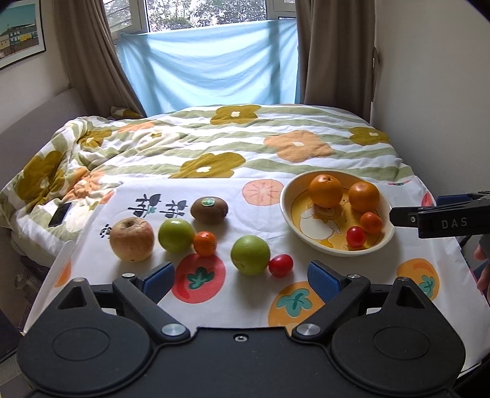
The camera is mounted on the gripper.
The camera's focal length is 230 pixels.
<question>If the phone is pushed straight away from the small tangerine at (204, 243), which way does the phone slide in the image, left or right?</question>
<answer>left</answer>
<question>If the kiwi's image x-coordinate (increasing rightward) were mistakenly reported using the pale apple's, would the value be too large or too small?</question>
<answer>too small</answer>
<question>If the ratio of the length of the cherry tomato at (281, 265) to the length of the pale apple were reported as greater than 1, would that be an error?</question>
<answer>yes</answer>
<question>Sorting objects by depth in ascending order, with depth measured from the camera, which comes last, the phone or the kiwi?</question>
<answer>the phone</answer>
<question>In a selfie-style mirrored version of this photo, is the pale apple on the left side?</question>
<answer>no</answer>
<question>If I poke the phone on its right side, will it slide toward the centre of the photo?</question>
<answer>no</answer>
